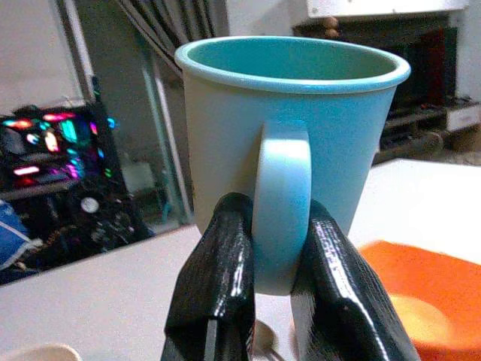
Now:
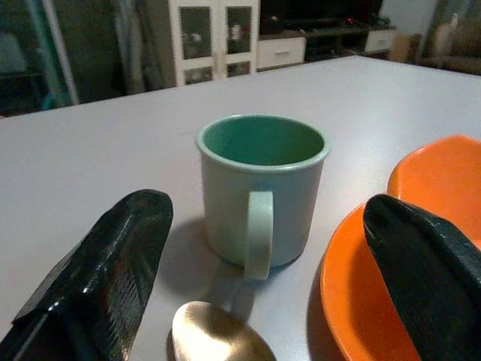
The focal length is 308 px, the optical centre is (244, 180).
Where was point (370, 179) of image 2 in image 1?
hidden
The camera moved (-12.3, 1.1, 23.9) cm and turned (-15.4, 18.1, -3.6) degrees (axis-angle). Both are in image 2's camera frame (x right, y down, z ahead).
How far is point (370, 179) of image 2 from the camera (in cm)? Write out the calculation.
Same point in image 1: hidden, so can't triangulate
Depth by eye: about 27.7 cm
